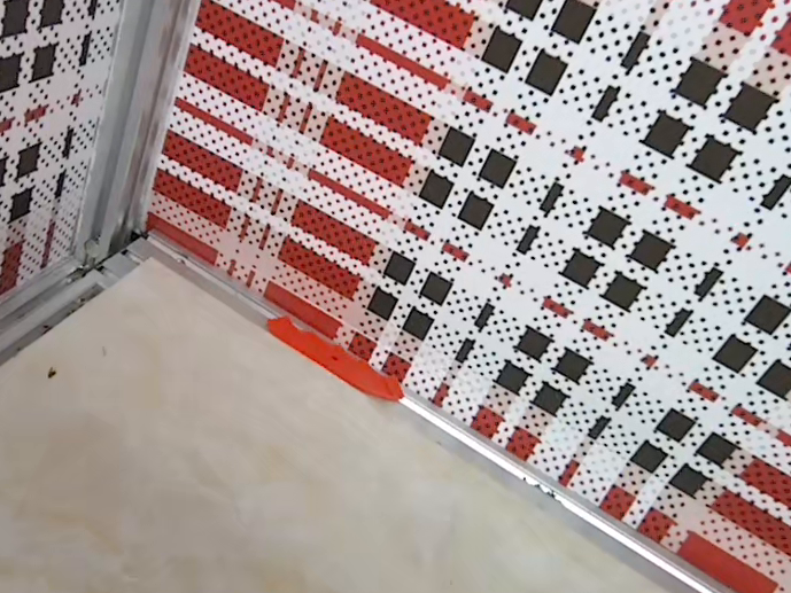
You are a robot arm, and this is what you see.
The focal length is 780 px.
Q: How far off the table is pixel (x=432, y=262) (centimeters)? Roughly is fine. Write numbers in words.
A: Eight centimetres.
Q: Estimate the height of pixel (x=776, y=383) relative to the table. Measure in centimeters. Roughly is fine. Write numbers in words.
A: Thirteen centimetres.
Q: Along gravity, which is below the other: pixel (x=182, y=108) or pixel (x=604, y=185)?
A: Pixel (x=182, y=108).
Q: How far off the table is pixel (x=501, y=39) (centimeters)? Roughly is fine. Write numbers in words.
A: Twenty-four centimetres.
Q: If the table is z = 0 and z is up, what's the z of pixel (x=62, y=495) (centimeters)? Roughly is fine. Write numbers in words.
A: Zero centimetres.
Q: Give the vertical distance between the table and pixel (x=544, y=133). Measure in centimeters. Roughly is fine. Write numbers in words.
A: Twenty centimetres.
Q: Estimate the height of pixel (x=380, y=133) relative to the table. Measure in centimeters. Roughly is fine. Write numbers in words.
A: Fifteen centimetres.
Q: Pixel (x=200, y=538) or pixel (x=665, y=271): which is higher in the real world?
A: Pixel (x=665, y=271).
